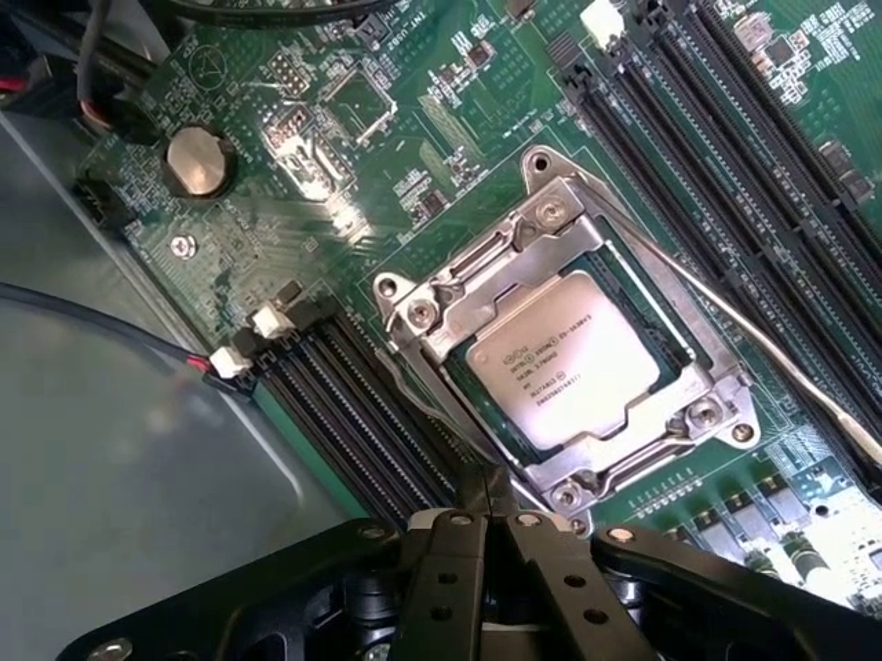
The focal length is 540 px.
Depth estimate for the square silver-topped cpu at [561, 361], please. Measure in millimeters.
149 millimeters from the camera.
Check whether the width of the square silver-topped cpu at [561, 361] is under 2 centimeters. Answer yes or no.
No.
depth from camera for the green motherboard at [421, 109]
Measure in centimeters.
Approximately 15.0 centimeters.
